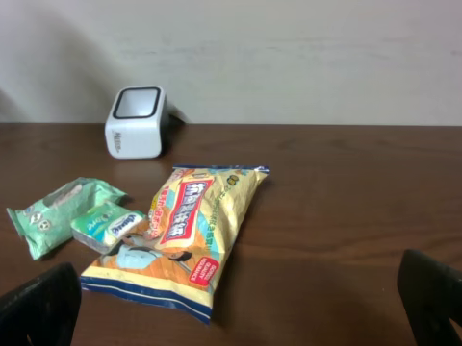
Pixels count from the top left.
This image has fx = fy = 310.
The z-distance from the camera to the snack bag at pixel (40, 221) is 0.328 metres.
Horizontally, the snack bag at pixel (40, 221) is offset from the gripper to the left.
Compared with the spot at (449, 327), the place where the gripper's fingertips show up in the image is higher.
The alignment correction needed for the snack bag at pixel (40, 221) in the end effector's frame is 0.204 metres left and 0.113 metres down.
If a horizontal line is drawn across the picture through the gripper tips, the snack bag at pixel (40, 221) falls above it.
